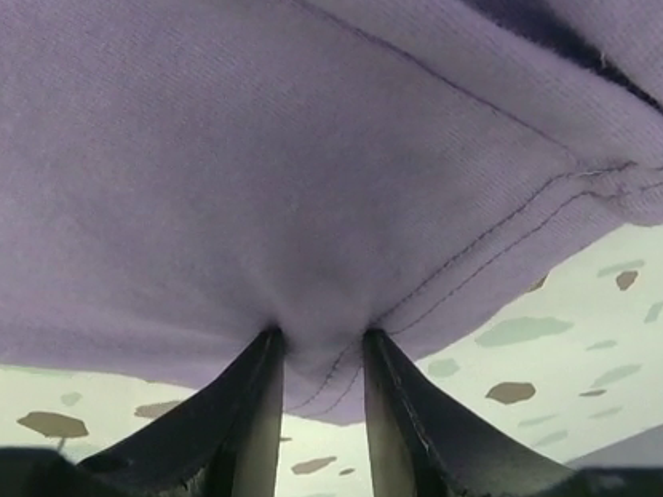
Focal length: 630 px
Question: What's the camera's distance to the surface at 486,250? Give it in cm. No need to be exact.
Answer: 12cm.

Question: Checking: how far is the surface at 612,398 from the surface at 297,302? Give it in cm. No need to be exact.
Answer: 14cm.

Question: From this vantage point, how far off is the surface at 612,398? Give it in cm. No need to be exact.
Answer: 21cm.

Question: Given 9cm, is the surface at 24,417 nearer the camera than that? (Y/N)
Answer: N.

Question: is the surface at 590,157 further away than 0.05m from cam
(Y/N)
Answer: Y.

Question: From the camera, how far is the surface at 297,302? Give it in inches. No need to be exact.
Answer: 5in.

